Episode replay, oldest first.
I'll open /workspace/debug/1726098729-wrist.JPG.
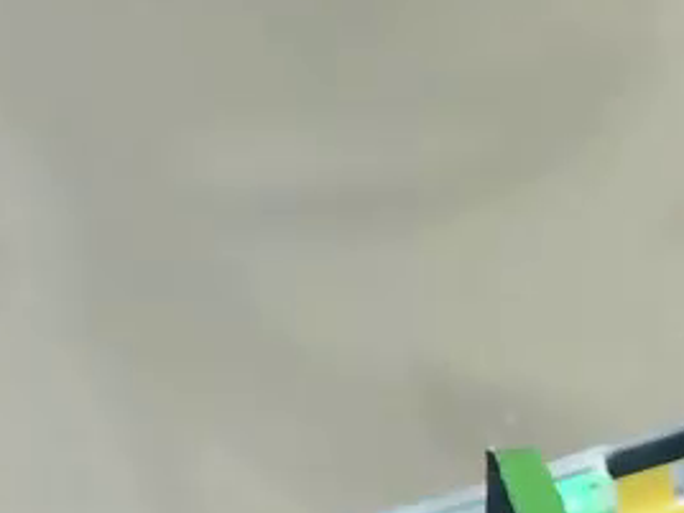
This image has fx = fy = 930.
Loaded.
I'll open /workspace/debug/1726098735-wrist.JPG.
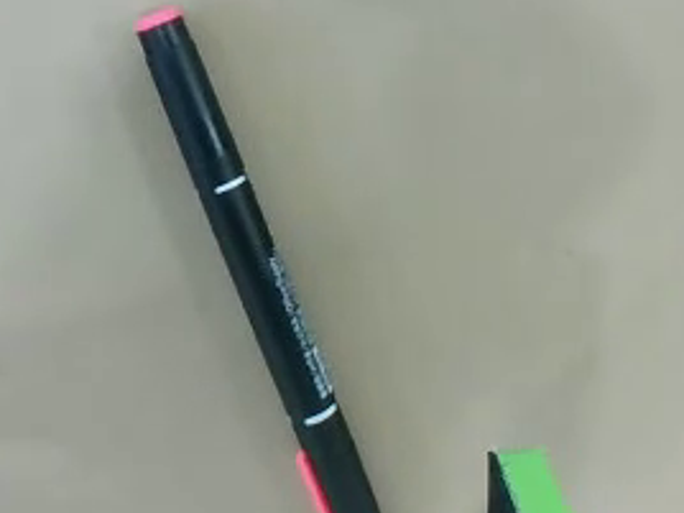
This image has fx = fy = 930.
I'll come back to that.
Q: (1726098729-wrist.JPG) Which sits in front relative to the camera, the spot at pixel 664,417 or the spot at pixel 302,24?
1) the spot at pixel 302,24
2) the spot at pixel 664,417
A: 1) the spot at pixel 302,24
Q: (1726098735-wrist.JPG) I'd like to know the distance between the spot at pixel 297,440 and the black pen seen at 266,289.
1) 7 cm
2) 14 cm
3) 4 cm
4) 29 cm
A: 3) 4 cm
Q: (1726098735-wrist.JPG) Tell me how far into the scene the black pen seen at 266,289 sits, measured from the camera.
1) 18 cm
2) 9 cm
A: 1) 18 cm
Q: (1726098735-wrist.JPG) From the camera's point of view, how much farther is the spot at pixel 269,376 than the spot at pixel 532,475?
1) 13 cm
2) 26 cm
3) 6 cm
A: 3) 6 cm
